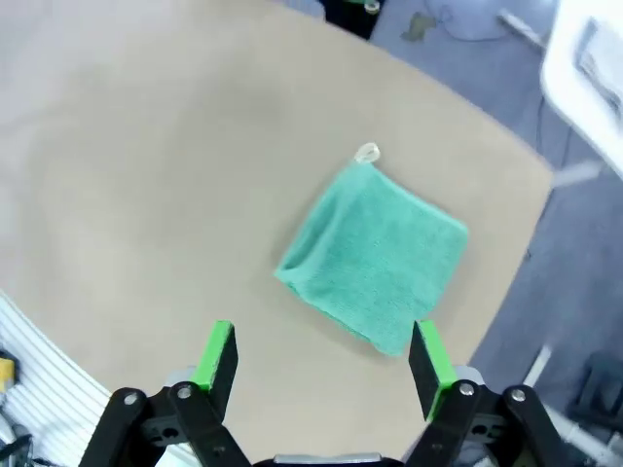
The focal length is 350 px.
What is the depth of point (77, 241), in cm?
41.7
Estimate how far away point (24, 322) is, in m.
0.546
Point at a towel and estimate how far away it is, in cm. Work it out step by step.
Pixel: (373, 255)
Opposite edges: (309, 213), (438, 299)
Apparent size = sqrt((438 - 309)^2 + (299 - 213)^2) = 155 px
Physical size: about 17.7 cm
Depth = focal length * physical size / apparent size = 350 * 17.7 / 155 = 40.0 cm
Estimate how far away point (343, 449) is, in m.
0.416
